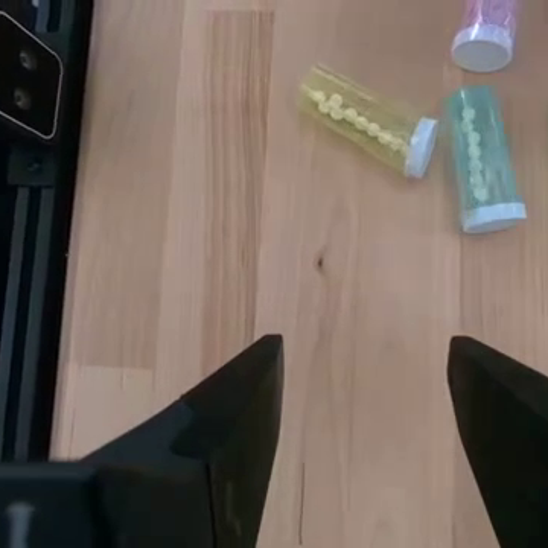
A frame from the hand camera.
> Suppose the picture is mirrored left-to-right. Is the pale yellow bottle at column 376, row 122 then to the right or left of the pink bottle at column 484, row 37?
Right.
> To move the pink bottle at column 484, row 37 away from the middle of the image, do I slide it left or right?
Right.
